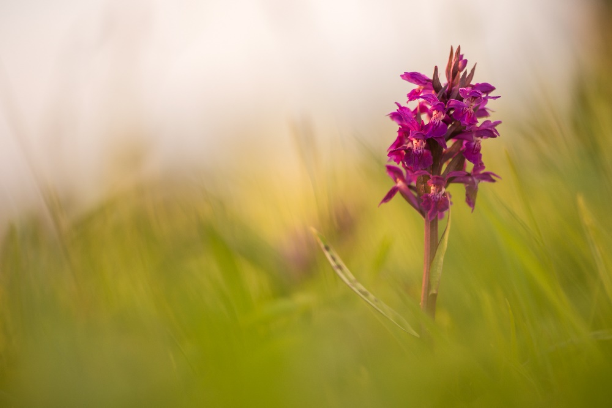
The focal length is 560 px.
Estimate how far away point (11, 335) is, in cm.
23.5
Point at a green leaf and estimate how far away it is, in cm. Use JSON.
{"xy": [360, 287], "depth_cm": 21.9}
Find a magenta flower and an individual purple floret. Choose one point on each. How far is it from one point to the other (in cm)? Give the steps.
Magenta flower: at (439, 152), depth ≈ 24.5 cm
Individual purple floret: at (474, 183), depth ≈ 24.9 cm
Gap across the image ≈ 2.1 cm
Depth gap = 24.9 - 24.5 = 0.4 cm
Total distance = √(gap across the image² + depth gap²) = √(2.1² + 0.4²) = 2.1 cm
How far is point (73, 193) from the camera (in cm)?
30.9
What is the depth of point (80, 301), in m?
0.249
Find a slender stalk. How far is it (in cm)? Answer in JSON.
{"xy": [426, 266], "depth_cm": 23.5}
